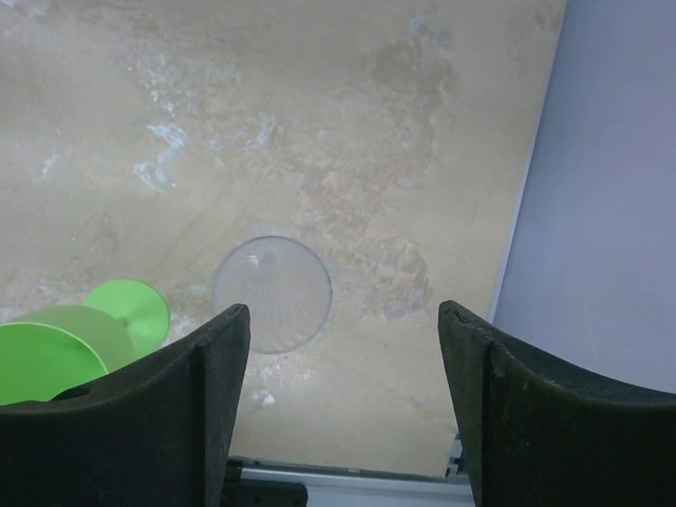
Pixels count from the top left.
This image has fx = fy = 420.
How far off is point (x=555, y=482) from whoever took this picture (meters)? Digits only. 0.069
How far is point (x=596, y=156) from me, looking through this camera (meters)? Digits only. 0.384
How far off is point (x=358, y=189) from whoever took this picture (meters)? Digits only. 0.403
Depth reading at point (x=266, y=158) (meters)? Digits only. 0.382
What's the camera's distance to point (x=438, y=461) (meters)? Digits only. 0.454
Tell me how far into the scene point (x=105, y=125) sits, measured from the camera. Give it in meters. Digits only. 0.350
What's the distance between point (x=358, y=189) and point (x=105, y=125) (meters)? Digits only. 0.229
